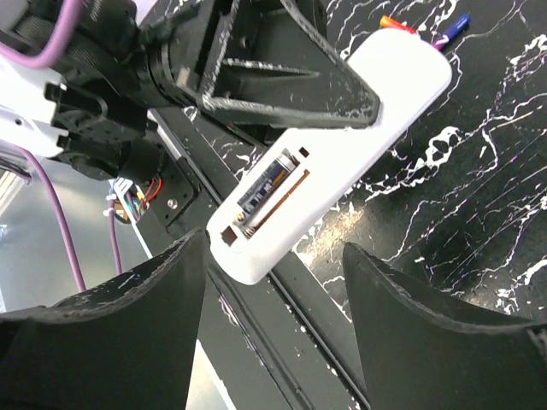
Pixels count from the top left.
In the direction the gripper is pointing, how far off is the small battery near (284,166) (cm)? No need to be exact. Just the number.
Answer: 4
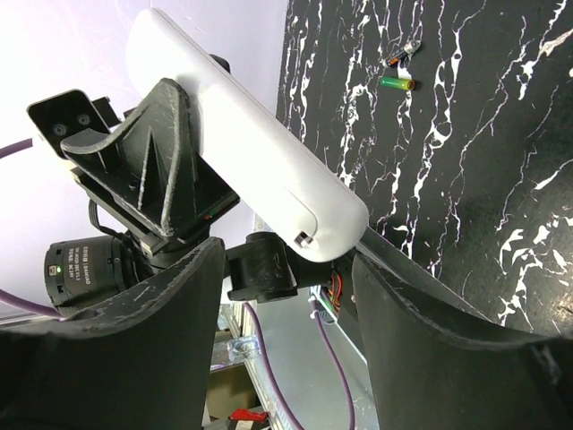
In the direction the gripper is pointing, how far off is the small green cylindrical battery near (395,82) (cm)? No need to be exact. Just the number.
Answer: 26
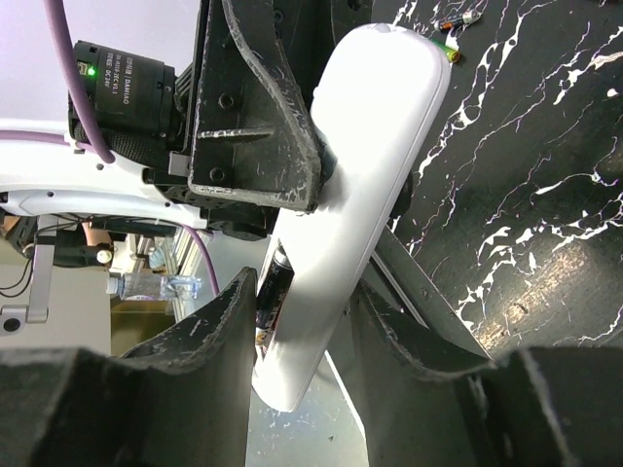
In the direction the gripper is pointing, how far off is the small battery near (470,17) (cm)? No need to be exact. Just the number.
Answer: 30
